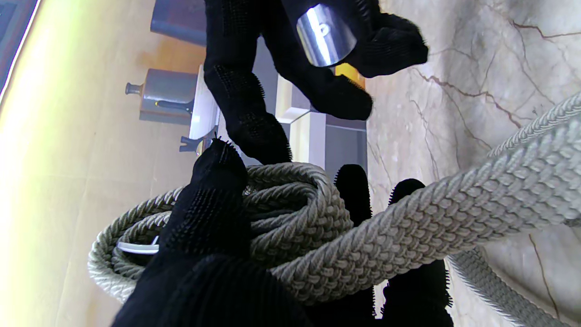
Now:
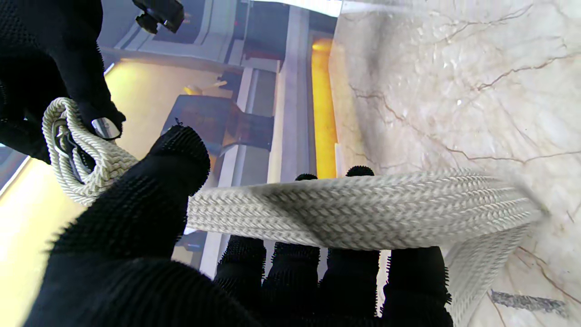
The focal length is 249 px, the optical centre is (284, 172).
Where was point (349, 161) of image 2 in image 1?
hidden
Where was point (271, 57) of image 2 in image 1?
out of view
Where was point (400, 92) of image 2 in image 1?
out of view
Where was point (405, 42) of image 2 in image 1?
out of view
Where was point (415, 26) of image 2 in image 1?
out of view
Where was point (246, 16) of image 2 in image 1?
out of view
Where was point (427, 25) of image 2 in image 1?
out of view
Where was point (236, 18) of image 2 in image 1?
out of view
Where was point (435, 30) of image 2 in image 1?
out of view
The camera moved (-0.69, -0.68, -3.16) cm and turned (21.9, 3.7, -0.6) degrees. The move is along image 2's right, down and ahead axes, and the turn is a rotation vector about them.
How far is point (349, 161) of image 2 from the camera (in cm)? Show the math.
In image 1: hidden, so can't triangulate
Depth by eye ≈ 55.0 cm
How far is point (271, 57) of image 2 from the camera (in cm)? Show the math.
In image 1: out of view, so can't triangulate
Depth by eye ≈ 81.2 cm
